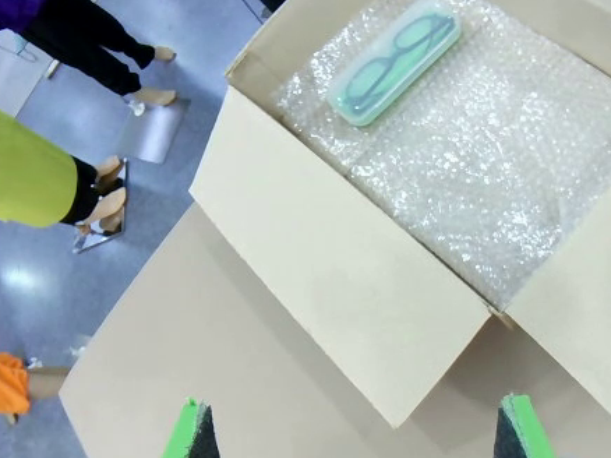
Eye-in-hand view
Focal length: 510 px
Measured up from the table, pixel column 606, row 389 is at 7.1 cm.
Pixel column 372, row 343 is 7.0 cm above the table.
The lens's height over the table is 44.1 cm.
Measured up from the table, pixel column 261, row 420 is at 0.0 cm.
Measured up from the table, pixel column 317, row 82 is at 2.6 cm.
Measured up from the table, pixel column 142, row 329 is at 0.0 cm.
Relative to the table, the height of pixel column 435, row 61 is 1.5 cm.
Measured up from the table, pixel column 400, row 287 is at 8.8 cm.
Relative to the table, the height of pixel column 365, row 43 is 2.5 cm.
